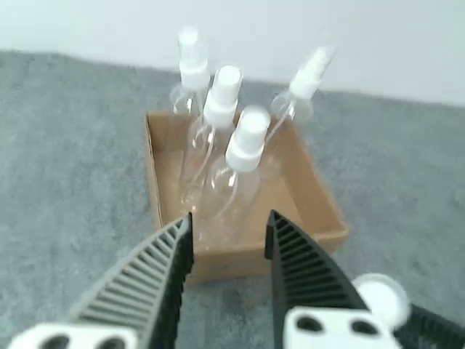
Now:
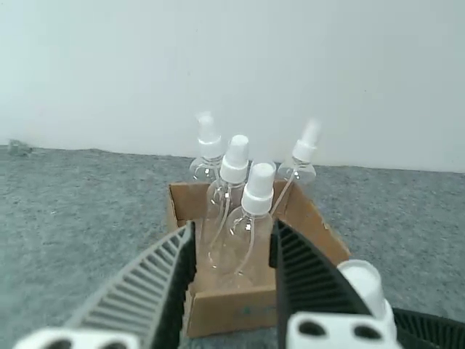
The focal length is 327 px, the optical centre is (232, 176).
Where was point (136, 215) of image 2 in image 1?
[110, 145]
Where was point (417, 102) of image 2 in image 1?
[439, 27]
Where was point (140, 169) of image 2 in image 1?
[114, 85]
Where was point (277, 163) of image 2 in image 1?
[272, 87]
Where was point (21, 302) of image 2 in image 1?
out of view
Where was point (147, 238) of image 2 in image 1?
[122, 174]
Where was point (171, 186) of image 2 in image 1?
[148, 117]
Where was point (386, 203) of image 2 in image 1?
[383, 142]
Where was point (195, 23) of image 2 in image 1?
out of view
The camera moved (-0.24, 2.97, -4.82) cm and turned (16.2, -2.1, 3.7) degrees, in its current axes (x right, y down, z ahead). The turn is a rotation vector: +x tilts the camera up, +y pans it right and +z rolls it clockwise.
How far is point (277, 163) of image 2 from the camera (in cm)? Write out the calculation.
Same point in image 1: (272, 87)
Lens distortion: small
Without the rotation = (272, 87) rotated by (-16.2, 2.1, -3.7) degrees = (280, 179)
Disparity in y = 179 - 163 = 16 px
Pixels from centre = 179 - 176 = 3 px
Depth = (focal length * move down - pixels from centre * move ahead) / disparity = (327 * 2.97 - 3 * (-4.82)) / 16 = (971.19 - (-14.46)) / 16 = 985.65 / 16 = 61.6 cm
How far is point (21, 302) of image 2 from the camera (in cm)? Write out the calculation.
Same point in image 1: out of view, so can't triangulate
Depth ~ 31.1 cm
